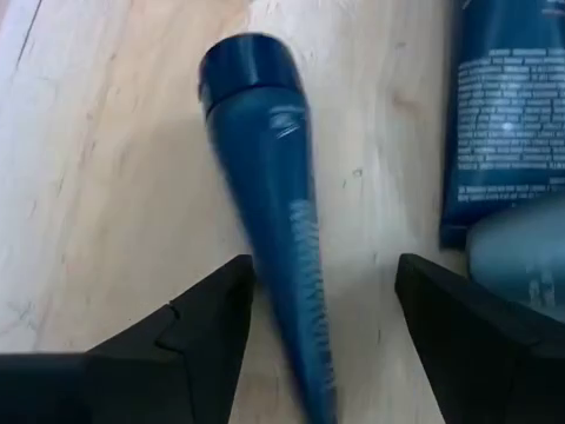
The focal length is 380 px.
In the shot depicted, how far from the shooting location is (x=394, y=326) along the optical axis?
0.350 ft

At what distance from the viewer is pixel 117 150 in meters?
0.13

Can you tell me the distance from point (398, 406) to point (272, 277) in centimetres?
5.3

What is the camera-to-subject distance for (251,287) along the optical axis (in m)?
0.10

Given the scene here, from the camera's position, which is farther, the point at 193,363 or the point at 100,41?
the point at 100,41

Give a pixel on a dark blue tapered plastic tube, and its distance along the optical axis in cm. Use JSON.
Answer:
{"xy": [277, 224], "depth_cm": 8.5}

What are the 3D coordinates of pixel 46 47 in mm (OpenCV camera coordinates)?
(-83, -58, 137)

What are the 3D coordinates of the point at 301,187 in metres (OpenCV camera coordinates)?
(0.004, -0.006, 0.087)

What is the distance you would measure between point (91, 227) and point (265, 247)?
0.213ft

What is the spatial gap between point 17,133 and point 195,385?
0.11m

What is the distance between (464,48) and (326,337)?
8.8 cm

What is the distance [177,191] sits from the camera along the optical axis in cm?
12.1

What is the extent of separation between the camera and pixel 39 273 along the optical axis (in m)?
0.12

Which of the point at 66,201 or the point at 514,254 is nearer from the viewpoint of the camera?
the point at 514,254

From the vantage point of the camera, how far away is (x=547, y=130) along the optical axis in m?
0.10

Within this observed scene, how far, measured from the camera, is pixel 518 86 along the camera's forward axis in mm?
102

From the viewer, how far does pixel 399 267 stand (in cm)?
10.8

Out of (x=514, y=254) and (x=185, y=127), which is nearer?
(x=514, y=254)
